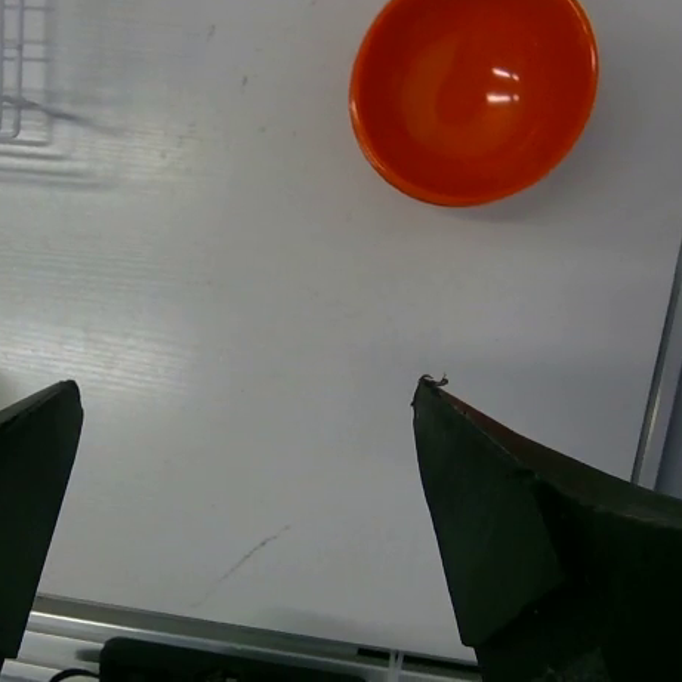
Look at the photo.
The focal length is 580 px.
jaw tips to the orange bowl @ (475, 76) forward along the gripper's axis	0.216 m
lateral correction for the orange bowl	Right
